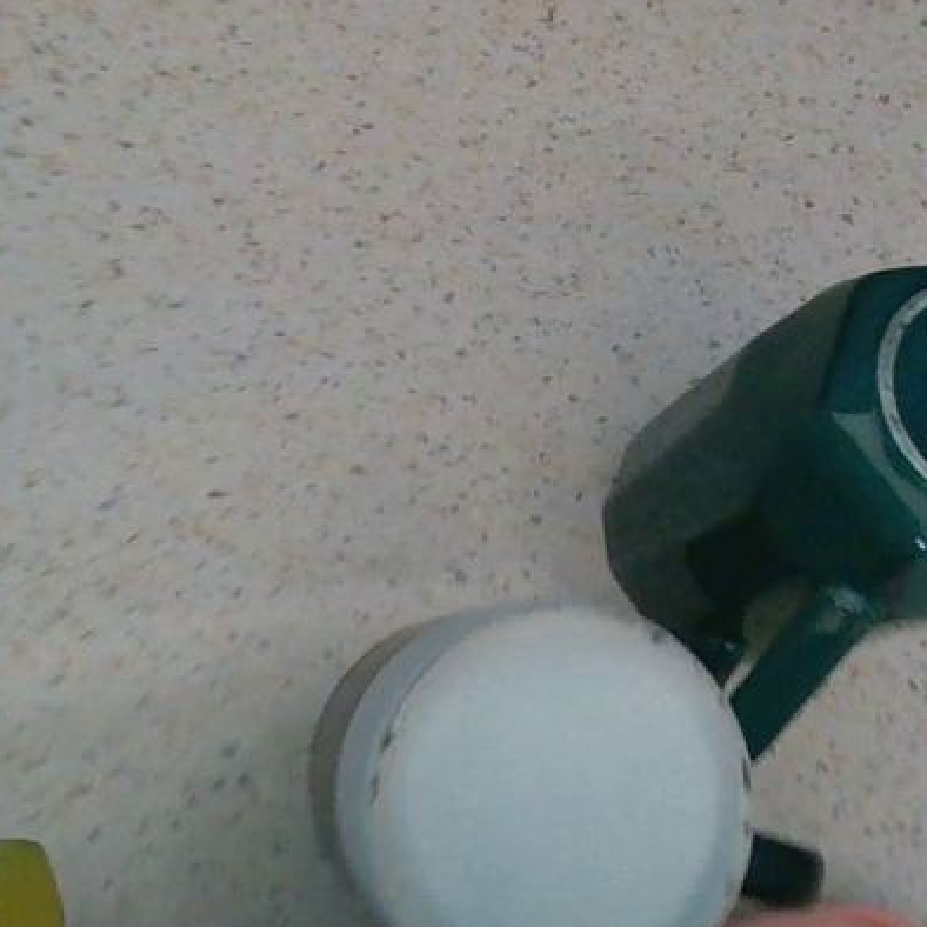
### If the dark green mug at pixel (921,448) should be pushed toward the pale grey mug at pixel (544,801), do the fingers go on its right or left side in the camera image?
right

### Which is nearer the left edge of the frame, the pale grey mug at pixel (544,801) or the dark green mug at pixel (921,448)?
the pale grey mug

